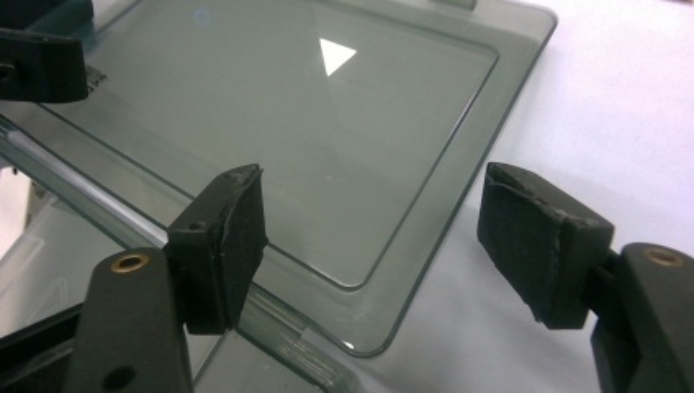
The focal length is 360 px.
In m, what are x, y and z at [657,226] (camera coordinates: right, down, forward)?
(0.093, 0.009, 0.106)

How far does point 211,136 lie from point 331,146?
5.3 cm

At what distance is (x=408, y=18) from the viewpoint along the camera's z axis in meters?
0.153

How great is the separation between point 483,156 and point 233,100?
0.348ft

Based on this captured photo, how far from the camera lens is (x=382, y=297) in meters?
0.114

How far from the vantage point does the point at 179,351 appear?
0.051 meters

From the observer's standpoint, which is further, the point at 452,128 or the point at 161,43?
the point at 161,43

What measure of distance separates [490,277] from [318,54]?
0.373 ft

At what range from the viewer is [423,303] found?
112 millimetres

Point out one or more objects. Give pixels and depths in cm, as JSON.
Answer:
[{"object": "lid", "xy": [311, 140], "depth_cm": 14.0}]

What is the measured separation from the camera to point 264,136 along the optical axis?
145 millimetres

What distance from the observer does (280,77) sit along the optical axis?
155 millimetres

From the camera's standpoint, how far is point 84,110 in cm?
17.1

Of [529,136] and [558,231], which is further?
[529,136]

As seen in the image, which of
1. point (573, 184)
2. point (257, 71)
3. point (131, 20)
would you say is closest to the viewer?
point (573, 184)

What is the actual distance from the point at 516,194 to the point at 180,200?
11.6 cm

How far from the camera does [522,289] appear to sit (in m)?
0.079

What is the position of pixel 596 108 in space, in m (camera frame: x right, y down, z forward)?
(0.087, -0.031, 0.123)
